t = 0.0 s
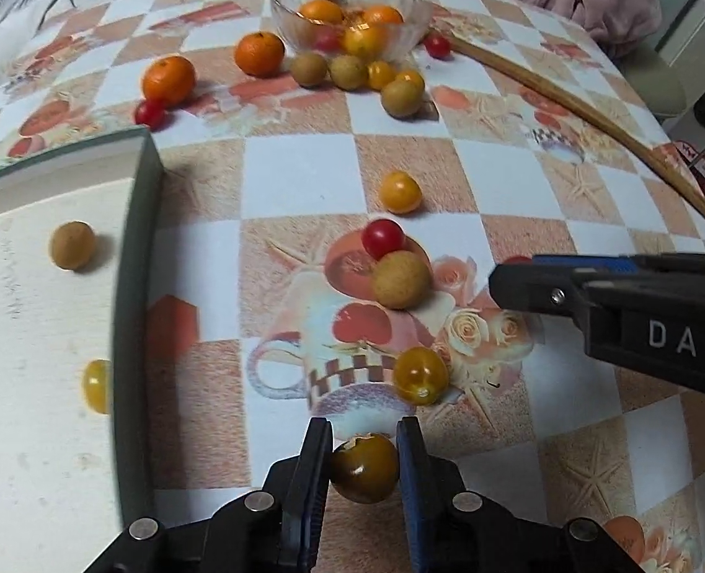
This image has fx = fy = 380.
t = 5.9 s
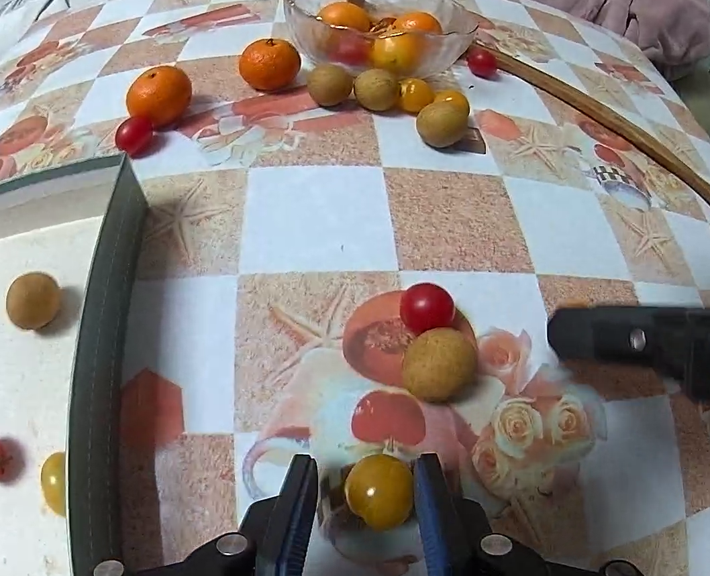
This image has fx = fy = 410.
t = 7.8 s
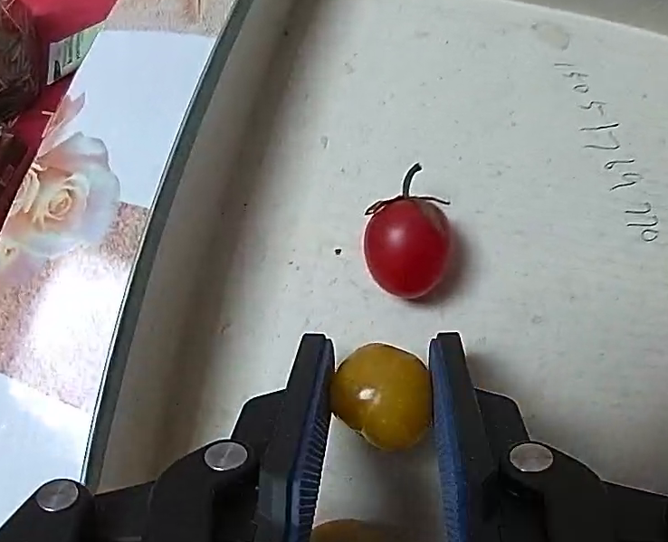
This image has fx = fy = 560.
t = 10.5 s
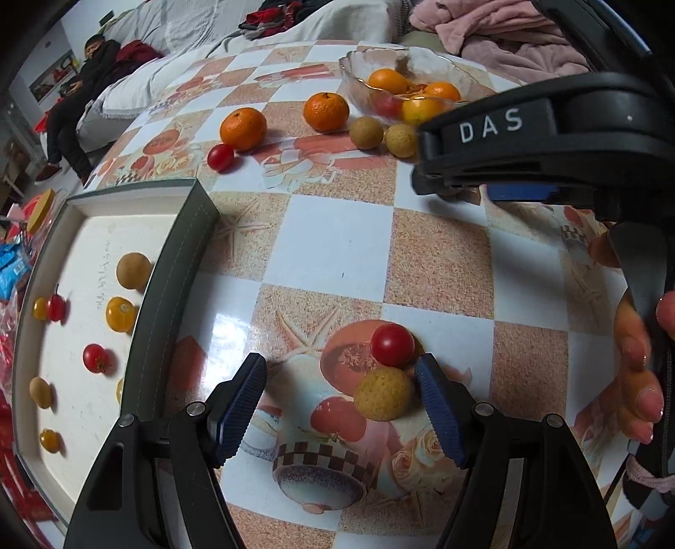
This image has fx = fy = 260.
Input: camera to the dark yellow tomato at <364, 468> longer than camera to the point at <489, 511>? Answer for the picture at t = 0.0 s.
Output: yes
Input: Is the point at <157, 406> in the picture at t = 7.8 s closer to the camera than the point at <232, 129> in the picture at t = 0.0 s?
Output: yes
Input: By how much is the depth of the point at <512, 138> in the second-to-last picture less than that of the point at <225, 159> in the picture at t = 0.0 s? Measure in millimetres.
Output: 55 mm
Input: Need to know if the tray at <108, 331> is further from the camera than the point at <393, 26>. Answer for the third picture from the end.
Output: no
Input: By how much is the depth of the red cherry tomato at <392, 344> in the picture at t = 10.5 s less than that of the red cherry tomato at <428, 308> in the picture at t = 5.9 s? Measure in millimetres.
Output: 37 mm
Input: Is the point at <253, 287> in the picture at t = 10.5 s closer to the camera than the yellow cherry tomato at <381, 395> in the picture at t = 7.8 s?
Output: no
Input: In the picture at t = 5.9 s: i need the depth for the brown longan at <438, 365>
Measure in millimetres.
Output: 132 mm
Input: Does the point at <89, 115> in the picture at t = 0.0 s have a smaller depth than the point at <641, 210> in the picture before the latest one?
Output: no
